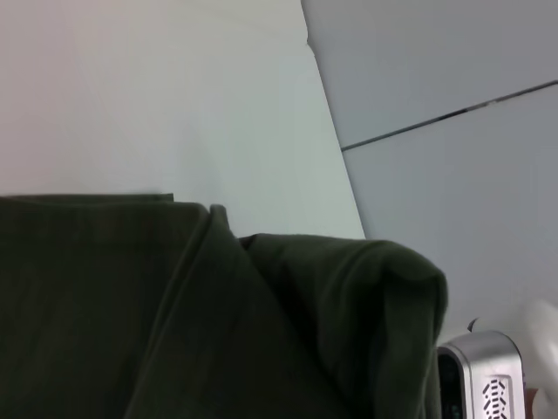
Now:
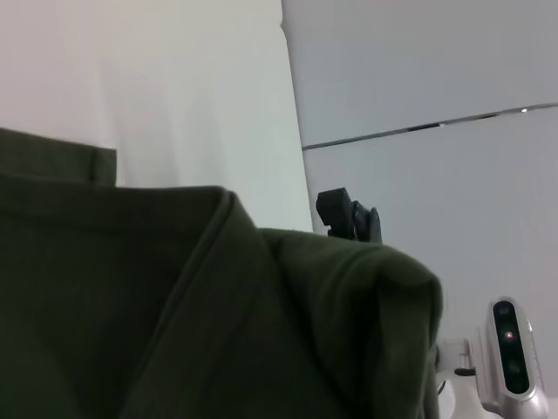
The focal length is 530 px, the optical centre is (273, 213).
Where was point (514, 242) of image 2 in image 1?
[552, 212]
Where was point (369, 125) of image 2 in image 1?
[399, 120]
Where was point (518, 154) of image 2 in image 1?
[544, 129]
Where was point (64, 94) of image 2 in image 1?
[128, 159]
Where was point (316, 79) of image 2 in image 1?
[345, 86]
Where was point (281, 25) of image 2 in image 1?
[307, 42]
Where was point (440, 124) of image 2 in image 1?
[468, 109]
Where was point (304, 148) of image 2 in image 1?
[343, 149]
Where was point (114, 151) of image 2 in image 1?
[171, 194]
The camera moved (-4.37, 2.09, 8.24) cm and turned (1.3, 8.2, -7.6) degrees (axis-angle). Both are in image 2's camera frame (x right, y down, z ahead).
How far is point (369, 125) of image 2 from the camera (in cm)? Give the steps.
Match in image 1: (399, 120)
Lens distortion: small
Corrected for the turn = (399, 120) rotated by (-1.3, -8.2, 7.6) degrees = (331, 146)
Shift in x = 331 - 369 = -38 px
Pixels from centre = 331 - 273 = 58 px
Depth = (focal length * move right - pixels from centre * move ahead) / shift = (530 * (-4.37) - 58 * 8.24) / (-38) = (-2316.1 - 477.92) / (-38) = -2794.02 / (-38) = 73.5 cm
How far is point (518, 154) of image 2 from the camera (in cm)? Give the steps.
Match in image 1: (544, 129)
Lens distortion: small
Corrected for the turn = (544, 129) rotated by (-1.3, -8.2, 7.6) degrees = (461, 175)
Shift in x = 461 - 518 = -57 px
Pixels from centre = 461 - 273 = 188 px
Depth = (focal length * move right - pixels from centre * move ahead) / shift = (530 * (-4.37) - 188 * 8.24) / (-57) = (-2316.1 - 1549.12) / (-57) = -3865.22 / (-57) = 67.8 cm
